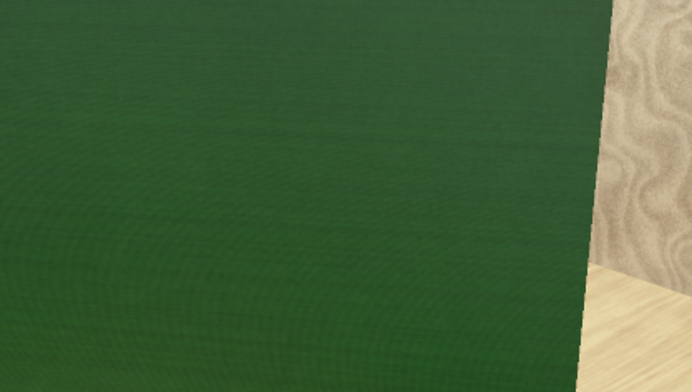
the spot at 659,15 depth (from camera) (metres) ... 1.075
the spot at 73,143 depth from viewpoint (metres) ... 0.286
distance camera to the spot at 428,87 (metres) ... 0.264
